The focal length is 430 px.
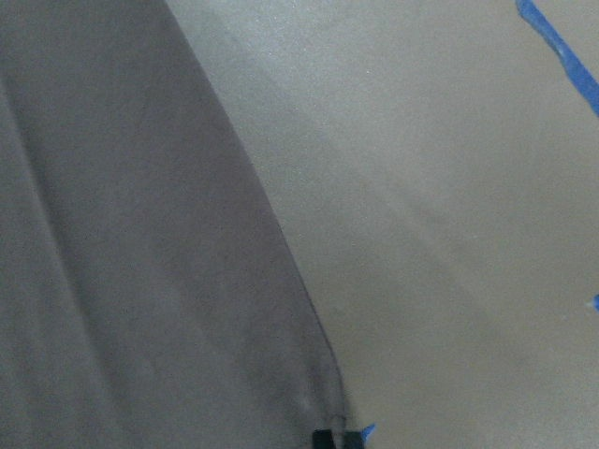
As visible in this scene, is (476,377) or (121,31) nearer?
(476,377)

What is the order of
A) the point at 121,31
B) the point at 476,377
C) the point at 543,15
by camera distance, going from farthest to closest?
the point at 121,31, the point at 543,15, the point at 476,377

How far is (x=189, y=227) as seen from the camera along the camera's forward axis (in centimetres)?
23.1

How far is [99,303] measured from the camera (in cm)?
23.0

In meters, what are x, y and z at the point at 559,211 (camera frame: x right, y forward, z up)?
(0.125, 0.209, 0.005)

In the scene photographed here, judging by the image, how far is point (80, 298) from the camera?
0.232 meters

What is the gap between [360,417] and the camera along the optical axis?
20.6cm

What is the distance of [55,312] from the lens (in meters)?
0.234

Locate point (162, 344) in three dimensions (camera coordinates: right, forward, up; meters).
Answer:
(-0.070, 0.220, -0.062)

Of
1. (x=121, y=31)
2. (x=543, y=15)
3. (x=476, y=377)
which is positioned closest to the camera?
(x=476, y=377)

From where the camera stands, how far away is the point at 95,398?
0.723ft

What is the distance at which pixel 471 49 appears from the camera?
0.748ft

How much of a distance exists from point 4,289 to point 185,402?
0.410ft

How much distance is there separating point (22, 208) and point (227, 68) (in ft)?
0.468

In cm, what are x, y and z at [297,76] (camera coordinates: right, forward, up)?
(-0.2, 23.9, 8.1)

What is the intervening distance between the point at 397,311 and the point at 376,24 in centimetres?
15.4

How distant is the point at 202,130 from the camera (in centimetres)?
24.0

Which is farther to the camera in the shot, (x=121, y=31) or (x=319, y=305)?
(x=121, y=31)

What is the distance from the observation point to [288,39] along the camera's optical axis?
243mm

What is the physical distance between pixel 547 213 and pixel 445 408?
0.105m

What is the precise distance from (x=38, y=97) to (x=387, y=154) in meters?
0.208

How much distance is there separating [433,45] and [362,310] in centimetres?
14.5

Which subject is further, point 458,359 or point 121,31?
point 121,31
